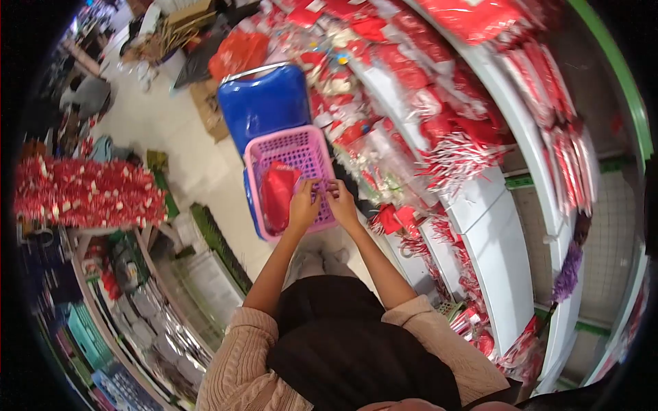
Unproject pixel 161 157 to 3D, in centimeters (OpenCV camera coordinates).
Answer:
(-132.4, -37.6, 114.1)

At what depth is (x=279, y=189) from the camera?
84.4 centimetres

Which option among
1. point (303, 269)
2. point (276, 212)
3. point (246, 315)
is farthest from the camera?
point (303, 269)

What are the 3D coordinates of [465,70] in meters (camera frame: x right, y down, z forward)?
(0.350, -0.374, 0.407)

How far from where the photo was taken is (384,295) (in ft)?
1.43

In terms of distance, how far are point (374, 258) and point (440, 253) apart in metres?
0.70

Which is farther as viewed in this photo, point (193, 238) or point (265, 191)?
point (193, 238)

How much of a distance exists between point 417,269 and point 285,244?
1158mm

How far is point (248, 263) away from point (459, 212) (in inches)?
49.45

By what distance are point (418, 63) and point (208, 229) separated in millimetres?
1436

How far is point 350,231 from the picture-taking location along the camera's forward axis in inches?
19.04

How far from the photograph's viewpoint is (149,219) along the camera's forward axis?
2.395 feet

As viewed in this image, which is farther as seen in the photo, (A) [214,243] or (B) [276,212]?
(A) [214,243]

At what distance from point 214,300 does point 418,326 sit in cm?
126.1

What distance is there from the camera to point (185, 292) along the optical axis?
866mm

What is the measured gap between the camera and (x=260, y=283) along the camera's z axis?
41.1 cm

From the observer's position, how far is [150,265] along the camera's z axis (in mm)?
756

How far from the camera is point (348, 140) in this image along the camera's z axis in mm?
1072

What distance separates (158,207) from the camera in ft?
2.53

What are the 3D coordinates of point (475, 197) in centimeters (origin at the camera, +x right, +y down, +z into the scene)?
(50.0, -3.6, 64.9)

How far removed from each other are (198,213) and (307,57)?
1.16 m

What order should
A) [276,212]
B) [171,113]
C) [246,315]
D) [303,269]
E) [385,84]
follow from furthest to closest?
[171,113]
[303,269]
[276,212]
[385,84]
[246,315]

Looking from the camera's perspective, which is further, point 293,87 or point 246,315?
point 293,87
